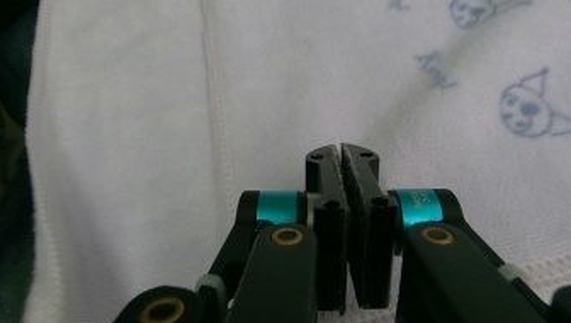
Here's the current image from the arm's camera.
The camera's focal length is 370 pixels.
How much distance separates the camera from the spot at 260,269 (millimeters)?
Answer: ~62 mm.
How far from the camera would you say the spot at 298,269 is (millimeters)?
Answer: ~62 mm.
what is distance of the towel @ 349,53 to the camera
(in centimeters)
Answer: ~18.4 cm.
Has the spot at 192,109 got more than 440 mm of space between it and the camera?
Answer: No.
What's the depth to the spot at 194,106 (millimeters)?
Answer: ~176 mm.
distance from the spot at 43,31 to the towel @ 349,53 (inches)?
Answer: ~6.0 in.
